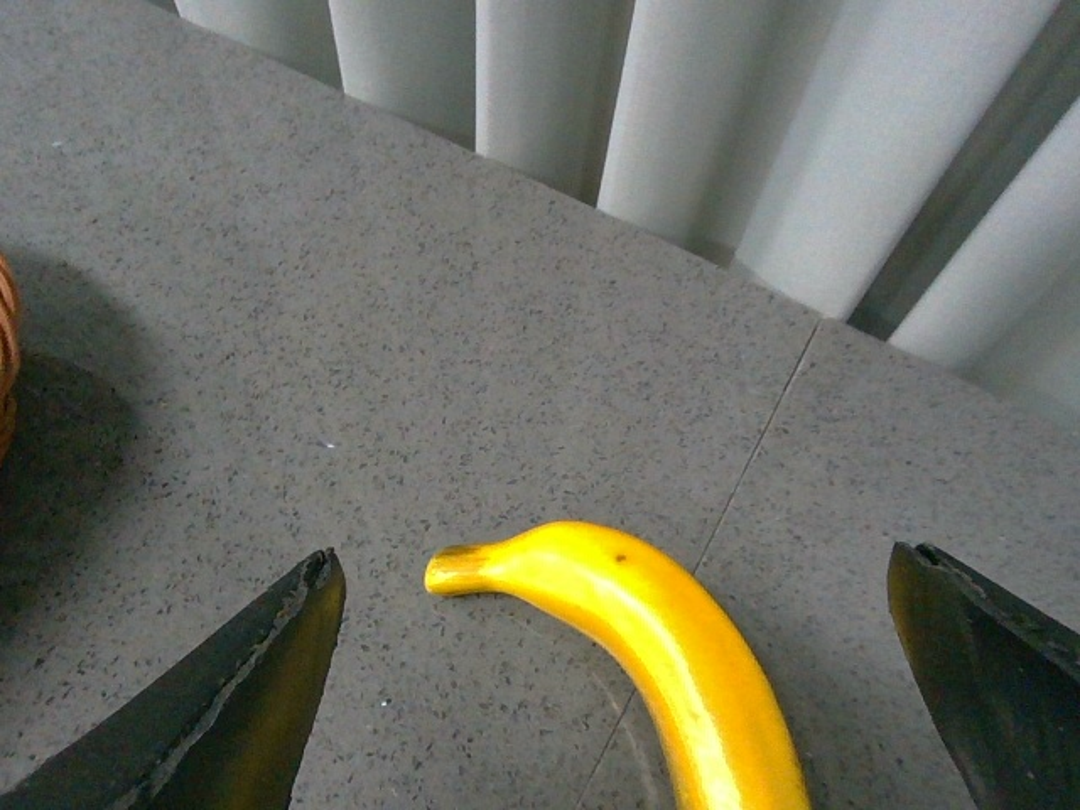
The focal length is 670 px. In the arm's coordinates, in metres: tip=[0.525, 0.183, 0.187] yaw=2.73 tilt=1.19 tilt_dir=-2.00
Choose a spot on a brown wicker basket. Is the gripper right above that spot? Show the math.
Brown wicker basket: at (9, 296)
Spot straight below the gripper: (536, 767)
Error right in the image: about -0.193 m
Error up in the image: about 0.132 m
Image right, in the arm's axes = (cos(yaw), sin(yaw)) = (cos(2.73), sin(2.73)) = (-0.916, 0.400)
Image up, in the arm's axes = (-sin(yaw), cos(yaw)) = (-0.400, -0.916)
Move = error right * image right + error up * image up = -0.193 * (-0.916, 0.400) + 0.132 * (-0.400, -0.916) = (0.124, -0.198) m
New position = tip + move = (0.525, 0.183) + (0.124, -0.198) = (0.649, -0.015) m
Length of the move = sqrt(0.124^2 + (-0.198)^2) = 0.234 m
Lined up (within 0.02 m)? 0.234 >= 0.02, so no
